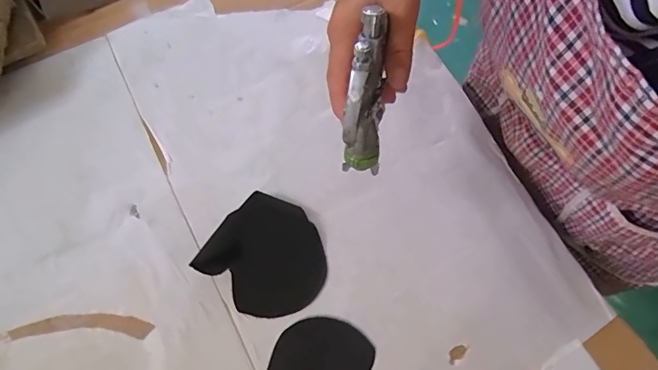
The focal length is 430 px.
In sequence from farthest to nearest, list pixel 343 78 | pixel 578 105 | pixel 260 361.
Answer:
pixel 260 361 → pixel 343 78 → pixel 578 105

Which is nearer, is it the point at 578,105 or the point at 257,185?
the point at 578,105

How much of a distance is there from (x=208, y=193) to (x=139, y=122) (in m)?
0.123

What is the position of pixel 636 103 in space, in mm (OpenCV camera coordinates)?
(132, -35, 186)

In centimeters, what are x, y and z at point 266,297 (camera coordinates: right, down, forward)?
(-6.6, 11.9, 45.8)

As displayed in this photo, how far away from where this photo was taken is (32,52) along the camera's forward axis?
20.38 inches

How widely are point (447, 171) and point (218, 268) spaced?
10.99 inches

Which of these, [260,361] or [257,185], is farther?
[257,185]

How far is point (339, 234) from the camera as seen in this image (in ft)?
1.579

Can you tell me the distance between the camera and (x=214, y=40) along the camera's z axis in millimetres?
559

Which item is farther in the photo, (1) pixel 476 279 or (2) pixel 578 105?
(1) pixel 476 279

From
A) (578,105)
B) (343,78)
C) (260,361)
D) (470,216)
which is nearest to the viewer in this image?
(578,105)

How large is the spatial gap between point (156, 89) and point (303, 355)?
1.161 feet

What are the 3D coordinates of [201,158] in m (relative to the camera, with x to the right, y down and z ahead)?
(-0.148, -0.030, 0.504)

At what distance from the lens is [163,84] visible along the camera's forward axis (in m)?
0.533

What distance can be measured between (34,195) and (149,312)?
189 mm

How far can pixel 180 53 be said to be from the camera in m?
0.550

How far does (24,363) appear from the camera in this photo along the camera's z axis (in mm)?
438

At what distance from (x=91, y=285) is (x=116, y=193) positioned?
0.103 m

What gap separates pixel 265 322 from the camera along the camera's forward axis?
45.2 cm

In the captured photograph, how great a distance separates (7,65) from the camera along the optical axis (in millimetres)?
511

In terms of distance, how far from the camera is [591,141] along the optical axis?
0.812ft

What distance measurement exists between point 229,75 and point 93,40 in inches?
7.13
